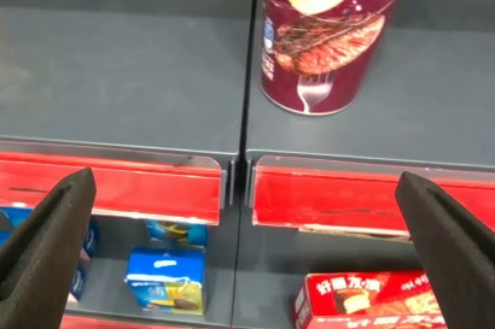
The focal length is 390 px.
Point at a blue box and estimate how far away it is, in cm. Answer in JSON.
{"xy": [168, 278], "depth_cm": 48.0}
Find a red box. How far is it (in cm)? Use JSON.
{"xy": [374, 304], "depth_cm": 47.1}
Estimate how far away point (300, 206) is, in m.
0.238
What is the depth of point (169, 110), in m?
0.256
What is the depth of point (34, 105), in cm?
26.2
